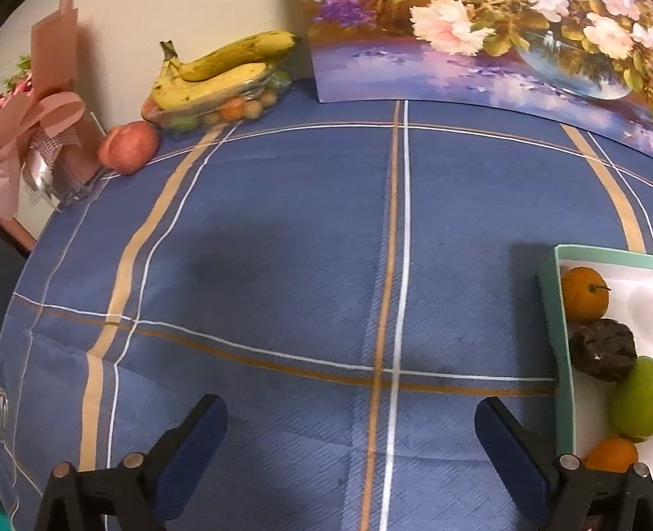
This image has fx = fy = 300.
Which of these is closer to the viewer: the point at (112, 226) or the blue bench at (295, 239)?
the blue bench at (295, 239)
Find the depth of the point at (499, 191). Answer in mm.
195 mm
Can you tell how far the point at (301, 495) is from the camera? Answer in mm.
119 mm
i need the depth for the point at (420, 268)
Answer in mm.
176 mm
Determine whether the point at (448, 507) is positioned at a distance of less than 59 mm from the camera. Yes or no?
no
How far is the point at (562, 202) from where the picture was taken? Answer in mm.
178 mm
